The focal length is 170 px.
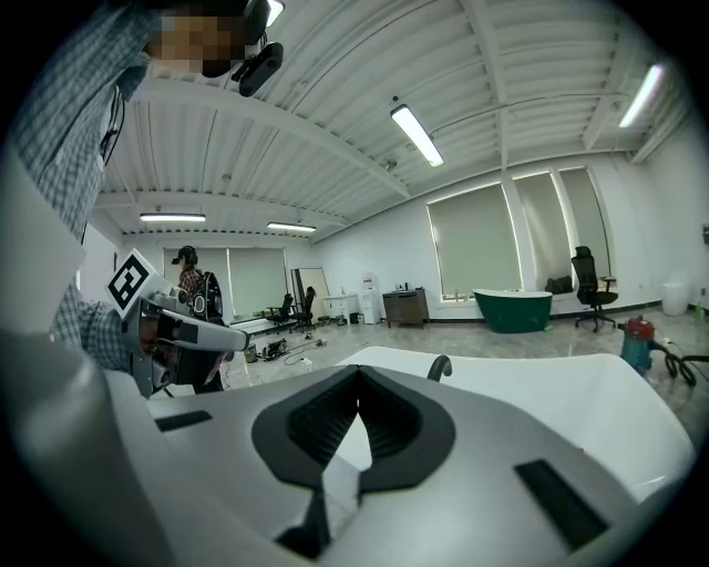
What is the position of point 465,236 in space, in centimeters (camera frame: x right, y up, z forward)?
(215.4, 89.7, 293.1)

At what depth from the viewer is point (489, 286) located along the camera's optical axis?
2733 mm

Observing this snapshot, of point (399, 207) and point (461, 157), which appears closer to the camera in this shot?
point (461, 157)

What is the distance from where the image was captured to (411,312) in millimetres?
3223

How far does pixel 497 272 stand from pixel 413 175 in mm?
2445

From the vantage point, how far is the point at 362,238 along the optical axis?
4490 mm

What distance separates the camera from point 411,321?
3247mm

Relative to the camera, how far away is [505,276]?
2.511 m

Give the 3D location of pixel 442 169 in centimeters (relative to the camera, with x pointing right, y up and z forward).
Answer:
(159.5, 209.9, 259.8)

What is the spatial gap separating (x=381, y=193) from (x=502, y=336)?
350.7 centimetres

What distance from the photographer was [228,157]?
1.582m

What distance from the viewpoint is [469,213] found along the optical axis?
282.1 centimetres

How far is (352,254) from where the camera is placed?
15.613 feet

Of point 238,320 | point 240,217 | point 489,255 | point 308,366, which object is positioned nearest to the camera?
point 308,366

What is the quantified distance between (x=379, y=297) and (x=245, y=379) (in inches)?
131.35

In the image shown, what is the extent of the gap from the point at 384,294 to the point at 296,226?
2508mm

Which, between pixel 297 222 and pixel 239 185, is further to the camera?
pixel 297 222
